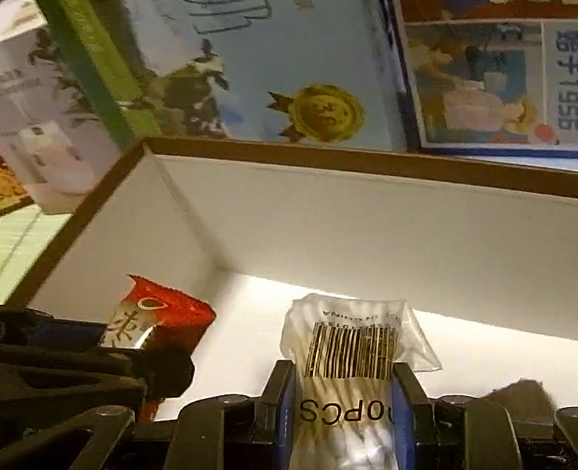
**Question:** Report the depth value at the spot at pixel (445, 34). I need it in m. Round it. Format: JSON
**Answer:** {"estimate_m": 0.31}

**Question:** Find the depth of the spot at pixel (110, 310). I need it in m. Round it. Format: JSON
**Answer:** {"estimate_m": 0.30}

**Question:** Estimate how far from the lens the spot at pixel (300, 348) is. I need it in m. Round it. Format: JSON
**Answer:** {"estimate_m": 0.14}

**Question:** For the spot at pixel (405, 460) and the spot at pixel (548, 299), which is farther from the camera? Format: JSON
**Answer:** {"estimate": "spot at pixel (548, 299)"}

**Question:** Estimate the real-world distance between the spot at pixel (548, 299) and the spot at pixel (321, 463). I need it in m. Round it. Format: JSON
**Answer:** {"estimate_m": 0.17}

